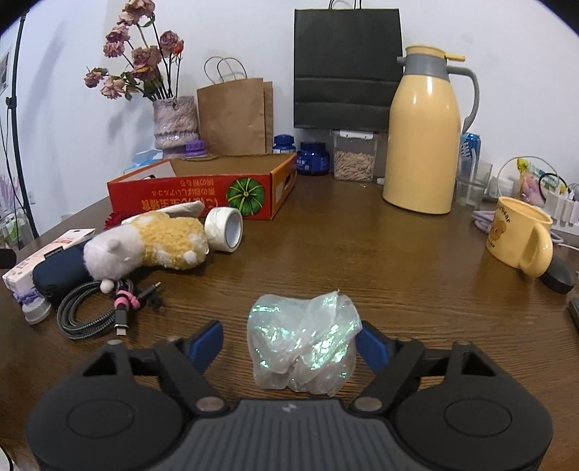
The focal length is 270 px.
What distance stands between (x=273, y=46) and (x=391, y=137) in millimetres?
442

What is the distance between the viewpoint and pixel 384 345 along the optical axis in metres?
0.099

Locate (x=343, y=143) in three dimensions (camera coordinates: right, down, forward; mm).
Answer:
(122, -273, 570)

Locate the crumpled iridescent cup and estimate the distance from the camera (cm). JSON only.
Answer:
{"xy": [304, 341], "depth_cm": 12.9}

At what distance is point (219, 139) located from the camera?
650 millimetres

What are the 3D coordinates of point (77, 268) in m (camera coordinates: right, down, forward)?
(-0.228, 0.007, 0.222)

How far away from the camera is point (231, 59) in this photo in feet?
1.930

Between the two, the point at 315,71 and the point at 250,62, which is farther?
the point at 250,62

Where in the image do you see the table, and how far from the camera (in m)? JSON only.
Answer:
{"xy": [380, 261], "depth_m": 0.289}

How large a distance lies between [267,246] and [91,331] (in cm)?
21.6

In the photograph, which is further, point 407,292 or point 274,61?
point 274,61

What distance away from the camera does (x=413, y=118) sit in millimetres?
365

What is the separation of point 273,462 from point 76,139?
1306 mm

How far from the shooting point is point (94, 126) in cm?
75.1

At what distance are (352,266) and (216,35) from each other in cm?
76.2

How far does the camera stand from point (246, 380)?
0.160m

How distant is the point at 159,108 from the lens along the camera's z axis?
57.5 cm

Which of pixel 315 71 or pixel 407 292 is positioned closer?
pixel 407 292

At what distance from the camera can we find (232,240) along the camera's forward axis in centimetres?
30.9
